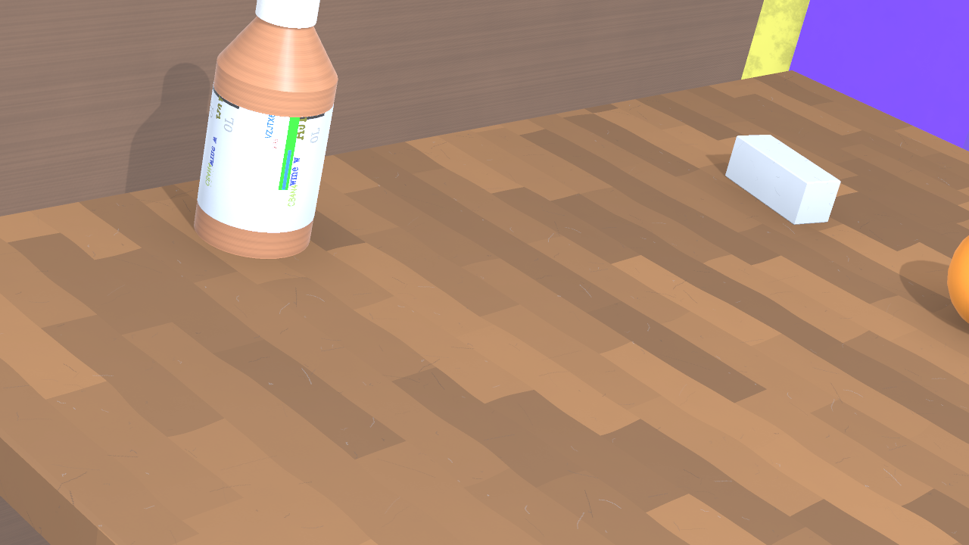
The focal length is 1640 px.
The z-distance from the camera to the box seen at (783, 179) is 102.2 centimeters.
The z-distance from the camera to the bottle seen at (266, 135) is 79.9 centimeters.
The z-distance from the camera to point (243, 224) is 82.0 centimeters.
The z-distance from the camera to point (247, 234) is 82.3 centimeters.
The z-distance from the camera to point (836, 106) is 125.0 centimeters.
